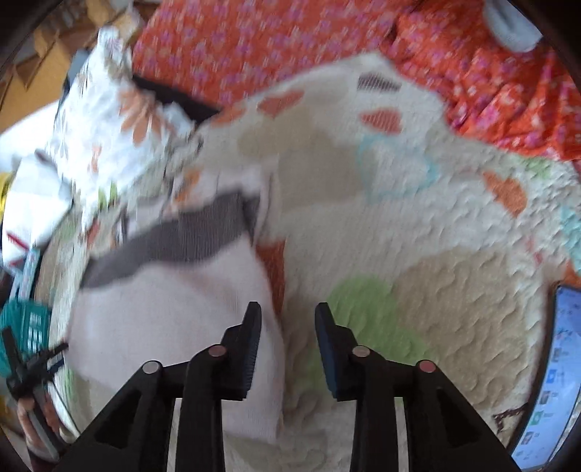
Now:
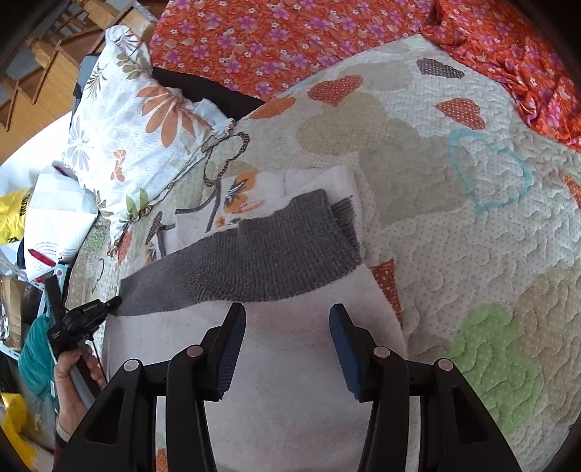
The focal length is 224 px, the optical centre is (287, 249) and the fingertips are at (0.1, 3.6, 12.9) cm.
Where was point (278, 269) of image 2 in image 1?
[198, 242]
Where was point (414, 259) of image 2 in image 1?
[301, 238]
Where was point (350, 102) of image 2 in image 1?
[286, 113]
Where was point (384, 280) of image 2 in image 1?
[276, 253]
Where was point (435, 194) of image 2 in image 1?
[334, 187]
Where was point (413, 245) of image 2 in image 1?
[303, 227]
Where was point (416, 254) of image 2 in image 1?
[304, 234]
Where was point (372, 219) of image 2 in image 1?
[276, 207]
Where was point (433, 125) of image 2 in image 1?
[350, 130]
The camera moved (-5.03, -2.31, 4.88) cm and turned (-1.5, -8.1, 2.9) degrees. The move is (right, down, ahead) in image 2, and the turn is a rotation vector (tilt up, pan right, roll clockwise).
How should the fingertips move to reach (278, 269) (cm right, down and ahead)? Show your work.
Match in image 1: (198, 242)
Lens distortion: too large to triangulate
Estimated depth ≈ 16.6 cm
Right of the camera = (x - centre x) * depth / focal length = (278 - 287) * 16.6 / 224 = -0.7 cm
Down from the camera = (y - centre y) * depth / focal length = (269 - 249) * 16.6 / 224 = 1.5 cm
Offset = (right, down, depth) - fingertips = (-0.7, 1.5, 16.6) - (0.1, 3.6, 12.9) = (-0.8, -2.1, 3.7) cm
Is that point where the fingertips would close? no
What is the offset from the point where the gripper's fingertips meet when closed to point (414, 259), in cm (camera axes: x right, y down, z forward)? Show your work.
Match in image 1: (301, 238)
Lens distortion: too large to triangulate
Estimated depth ≈ 13.9 cm
Right of the camera ≈ 8.9 cm
Down from the camera ≈ 0.7 cm
Offset = (right, down, depth) - fingertips = (8.9, 0.7, 13.9) - (0.1, 3.6, 12.9) = (8.8, -2.9, 1.0) cm
Is that point where the fingertips would close? no
